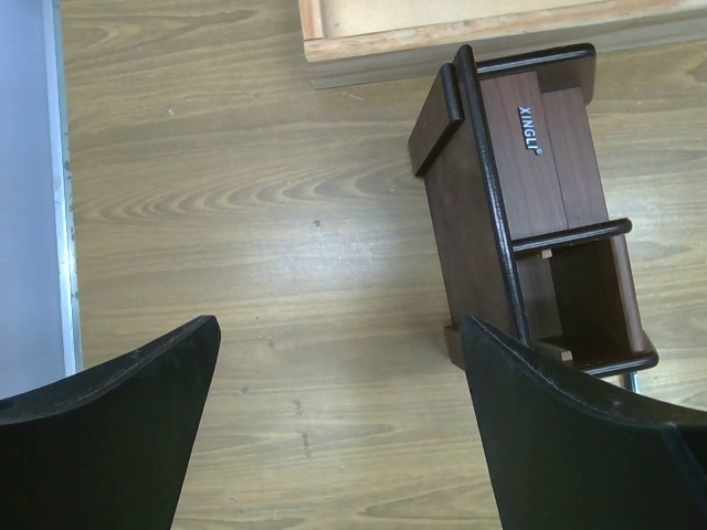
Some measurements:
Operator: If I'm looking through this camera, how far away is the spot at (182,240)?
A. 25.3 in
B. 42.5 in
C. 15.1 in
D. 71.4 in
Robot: C
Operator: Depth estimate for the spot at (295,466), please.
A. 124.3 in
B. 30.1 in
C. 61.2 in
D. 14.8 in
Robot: D
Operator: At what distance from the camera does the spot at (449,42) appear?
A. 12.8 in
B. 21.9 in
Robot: A
